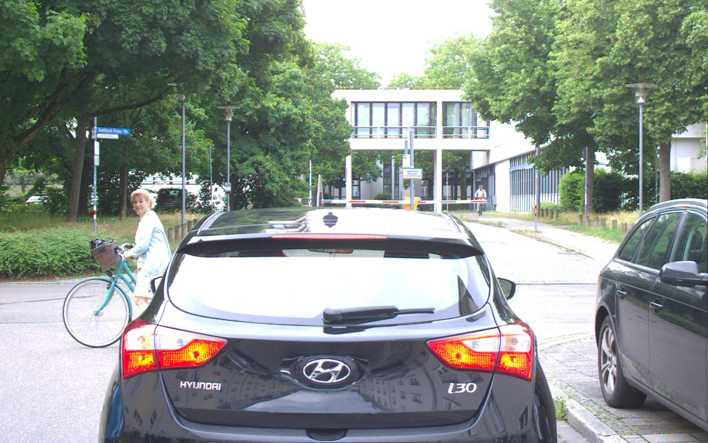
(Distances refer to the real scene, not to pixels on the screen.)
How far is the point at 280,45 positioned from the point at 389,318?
3148 centimetres

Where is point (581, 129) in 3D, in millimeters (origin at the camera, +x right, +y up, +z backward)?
(9186, 3486, -50414)

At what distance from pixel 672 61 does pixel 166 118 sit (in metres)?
18.2

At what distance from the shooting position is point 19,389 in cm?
1038

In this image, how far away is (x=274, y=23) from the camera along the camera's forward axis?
35434 mm

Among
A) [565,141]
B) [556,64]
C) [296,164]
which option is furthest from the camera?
[296,164]

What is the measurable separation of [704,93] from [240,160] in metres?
22.7

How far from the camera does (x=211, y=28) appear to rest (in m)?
30.0

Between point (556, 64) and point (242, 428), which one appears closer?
point (242, 428)

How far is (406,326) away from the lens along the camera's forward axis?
15.1 feet

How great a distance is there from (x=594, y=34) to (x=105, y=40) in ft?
63.0

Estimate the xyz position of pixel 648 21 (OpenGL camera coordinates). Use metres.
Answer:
(9.74, 6.38, -41.45)

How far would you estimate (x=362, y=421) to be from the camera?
443cm

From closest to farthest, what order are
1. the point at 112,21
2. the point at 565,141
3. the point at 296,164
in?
the point at 112,21
the point at 565,141
the point at 296,164

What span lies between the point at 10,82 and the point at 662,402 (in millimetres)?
25383

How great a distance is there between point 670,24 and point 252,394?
1571 inches

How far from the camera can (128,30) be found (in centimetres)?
2927

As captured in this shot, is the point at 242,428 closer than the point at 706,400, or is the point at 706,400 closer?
the point at 242,428

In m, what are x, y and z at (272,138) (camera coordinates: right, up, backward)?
(-3.57, 3.50, -56.97)

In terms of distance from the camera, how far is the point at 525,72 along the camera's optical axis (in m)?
47.2

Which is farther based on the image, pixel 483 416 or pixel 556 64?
pixel 556 64

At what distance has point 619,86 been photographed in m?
42.3

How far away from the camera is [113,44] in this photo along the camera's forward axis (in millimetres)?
29100
